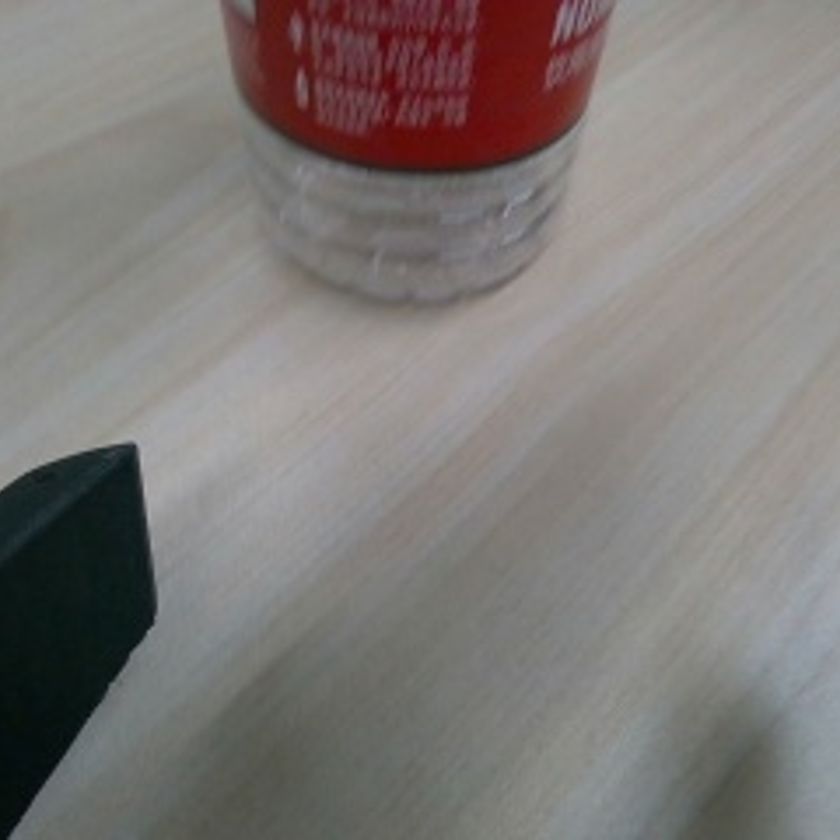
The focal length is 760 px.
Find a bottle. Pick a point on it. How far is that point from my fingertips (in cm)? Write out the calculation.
Where the fingertips would meet: pixel (516, 470), depth: about 11.4 cm
Bottle: pixel (418, 96), depth: about 10.7 cm
Forward = object depth - fingertip depth = 10.7 - 11.4 = -0.7 cm
Right of the fingertips: about -1.4 cm
Down from the fingertips: about -5.3 cm
Straight-line distance = sqrt(forward^2 + right^2 + down^2) = sqrt((-0.7)^2 + (-1.4)^2 + (-5.3)^2) = 5.5 cm
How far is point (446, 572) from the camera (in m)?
0.124
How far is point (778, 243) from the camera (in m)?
0.165
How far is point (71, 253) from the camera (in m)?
0.157
